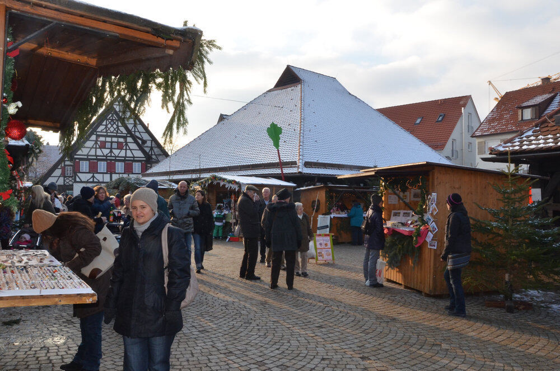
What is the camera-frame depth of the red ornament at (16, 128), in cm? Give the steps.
Edge pixels: (5, 130), (26, 130)
Actual size across the line of sight ~ 27.5 cm
Size in pixels = 26 - 5 = 21 px
Focal length ~ 450 px
Distance from the camera = focal length * actual size / size in pixels = 450 * 27.5 / 21 = 589.3 cm
